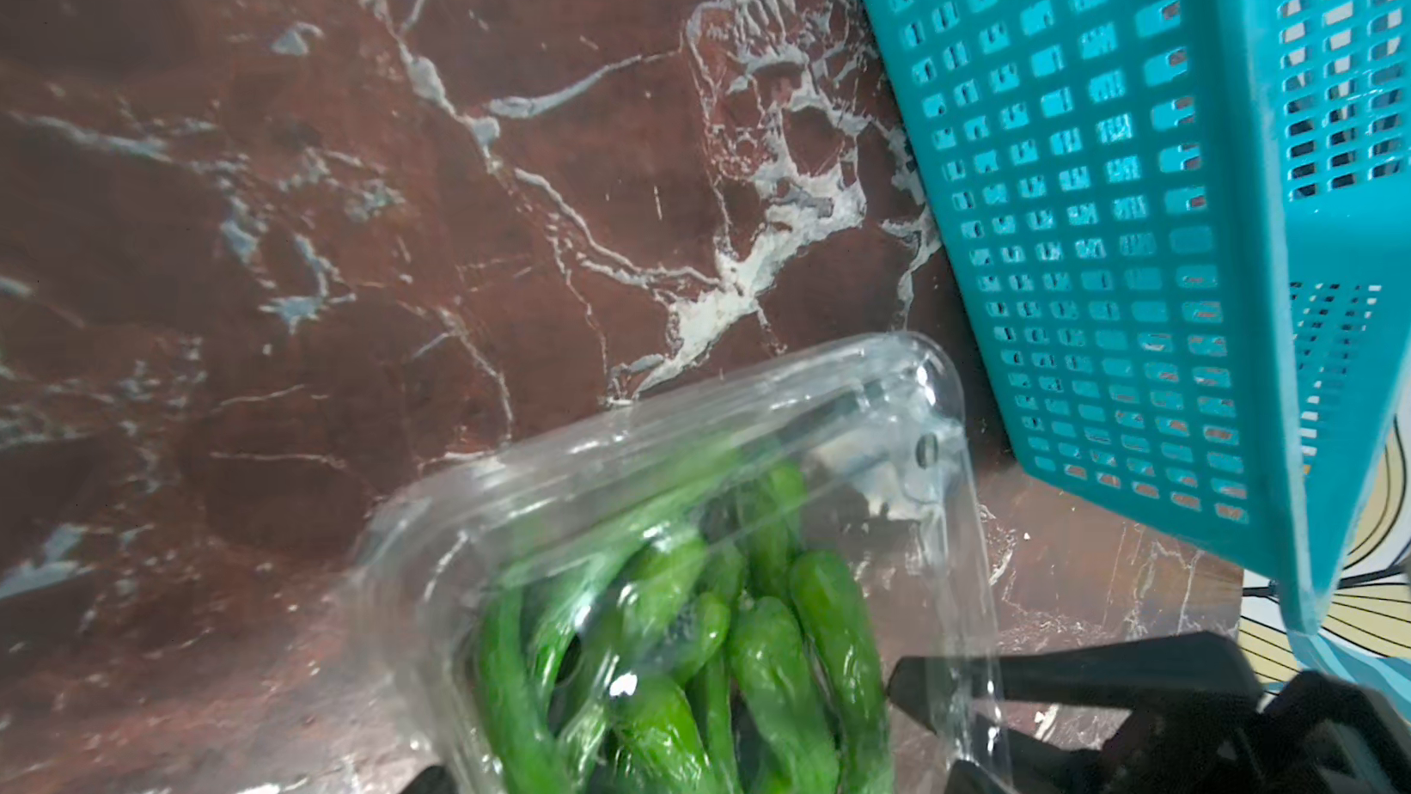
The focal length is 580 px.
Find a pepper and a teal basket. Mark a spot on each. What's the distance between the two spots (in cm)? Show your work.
Pepper: at (770, 667), depth ≈ 14.4 cm
Teal basket: at (1176, 115), depth ≈ 14.1 cm
Gap across the image ≈ 16.1 cm
Depth gap = 14.4 - 14.1 = 0.3 cm
Straight-line distance = √(gap across the image² + depth gap²) = √(16.1² + 0.3²) = 16.1 cm
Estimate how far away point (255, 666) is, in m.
0.12
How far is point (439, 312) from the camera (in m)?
0.14
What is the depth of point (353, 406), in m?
0.13
